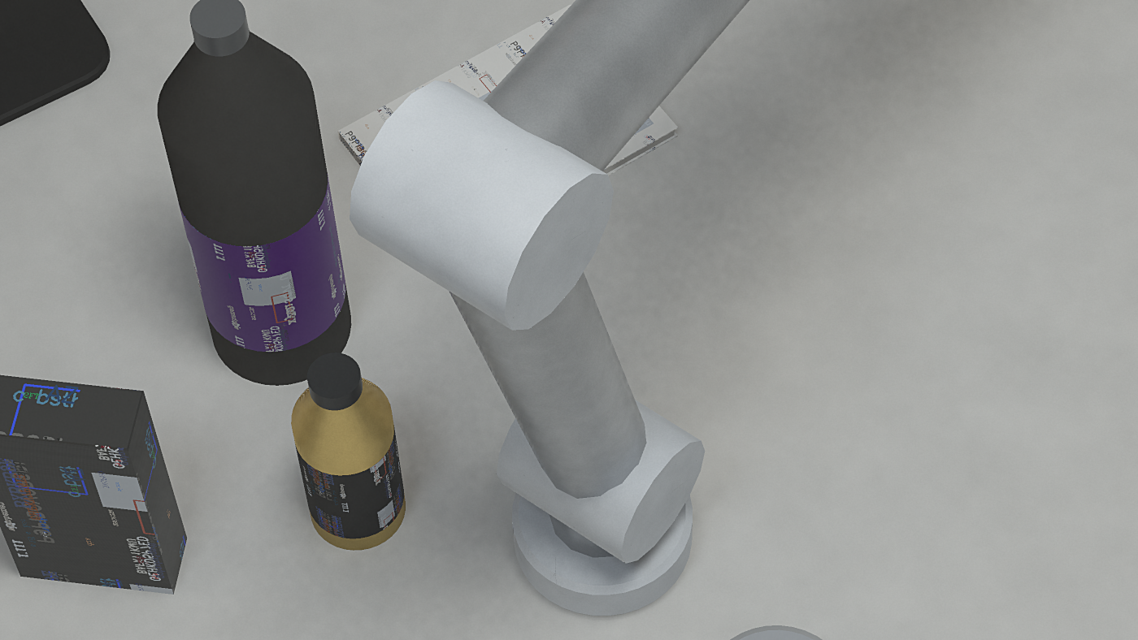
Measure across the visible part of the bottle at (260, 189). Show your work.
Real span ≈ 8.6 cm
Endpoints: (178, 203), (328, 178)
Apparent span = √((328 - 178)² + (203 - 178)²) = 152 px
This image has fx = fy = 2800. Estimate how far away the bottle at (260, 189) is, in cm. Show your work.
Depth = focal length · real span / apparent span = 2800 · 8.6 / 152 = 158.4 cm
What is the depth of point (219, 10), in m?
1.499
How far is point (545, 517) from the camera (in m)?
1.642
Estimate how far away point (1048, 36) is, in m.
1.868
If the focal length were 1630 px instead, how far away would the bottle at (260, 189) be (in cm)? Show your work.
Depth = focal length · real span / apparent span = 1630 · 8.6 / 152 = 92.2 cm
